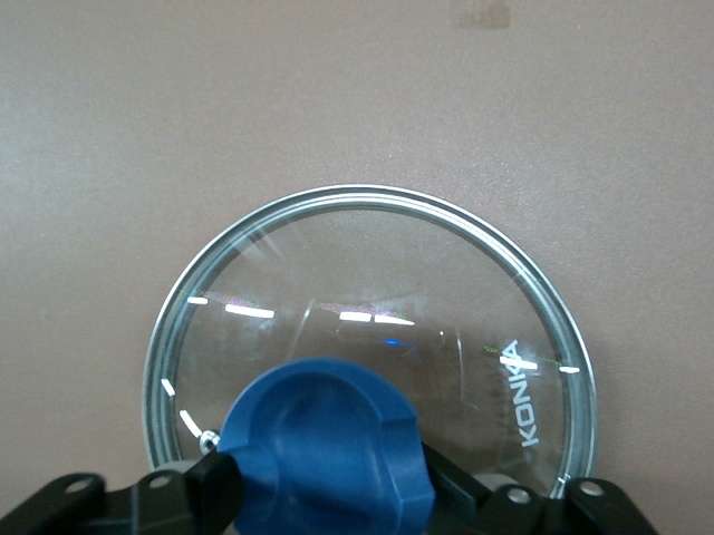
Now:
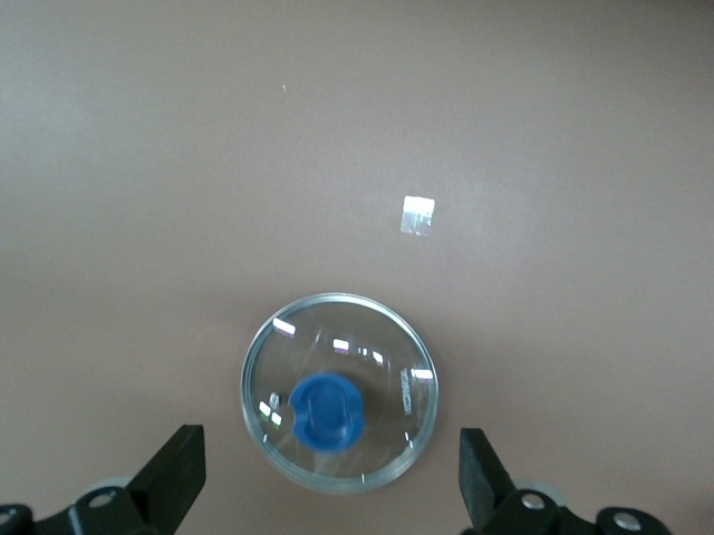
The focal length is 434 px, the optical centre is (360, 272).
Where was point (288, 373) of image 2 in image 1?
[246, 383]
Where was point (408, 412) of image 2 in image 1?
[531, 441]
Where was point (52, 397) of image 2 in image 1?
out of view
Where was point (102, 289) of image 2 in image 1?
out of view
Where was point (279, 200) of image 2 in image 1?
[192, 23]
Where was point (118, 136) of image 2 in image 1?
out of view
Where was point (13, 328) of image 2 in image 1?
out of view
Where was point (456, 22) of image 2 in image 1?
out of view
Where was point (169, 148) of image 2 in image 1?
out of view
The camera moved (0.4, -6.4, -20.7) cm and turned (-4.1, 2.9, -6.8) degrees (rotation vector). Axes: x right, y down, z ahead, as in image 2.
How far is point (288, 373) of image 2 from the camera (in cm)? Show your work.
In image 1: (246, 383)
Lens distortion: small
Without the rotation = (246, 383) rotated by (4.1, -2.9, 6.8) degrees = (213, 336)
Parallax in x = 213 - 288 = -75 px
Pixels from centre = 213 - 360 = -147 px
Depth = (focal length * move right - pixels from centre * move ahead) / parallax = (434 * 0.4 - (-147) * (-20.7)) / (-75) = (173.6 - 3042.9) / (-75) = -2869.3 / (-75) = 38.3 cm
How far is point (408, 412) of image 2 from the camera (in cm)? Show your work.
In image 1: (531, 441)
Lens distortion: small
Without the rotation = (531, 441) rotated by (4.1, -2.9, 6.8) degrees = (484, 420)
Parallax in x = 484 - 408 = 76 px
Pixels from centre = 484 - 360 = 124 px
Depth = (focal length * move right - pixels from centre * move ahead) / parallax = (434 * 0.4 - 124 * (-20.7)) / 76 = (173.6 - (-2566.8)) / 76 = 2740.4 / 76 = 36.1 cm
